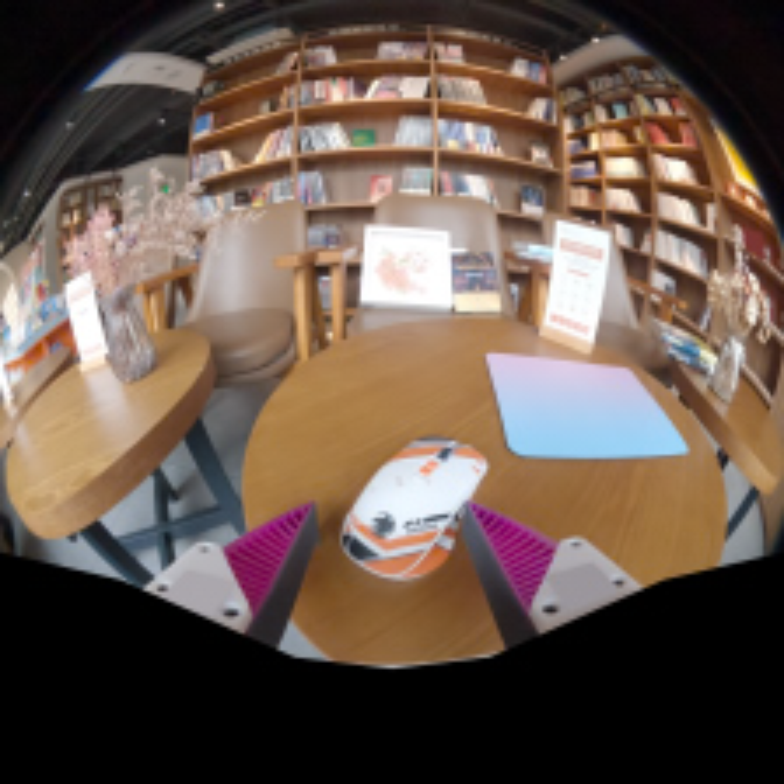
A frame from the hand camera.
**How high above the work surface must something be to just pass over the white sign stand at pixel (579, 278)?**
7.9 inches

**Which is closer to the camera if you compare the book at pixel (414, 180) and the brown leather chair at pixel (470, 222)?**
the brown leather chair

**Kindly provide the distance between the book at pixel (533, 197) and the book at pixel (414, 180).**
32.4 inches

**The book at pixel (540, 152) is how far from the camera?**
52.8 inches

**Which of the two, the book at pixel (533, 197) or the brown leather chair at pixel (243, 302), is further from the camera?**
the book

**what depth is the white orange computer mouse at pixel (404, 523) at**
6.5 inches

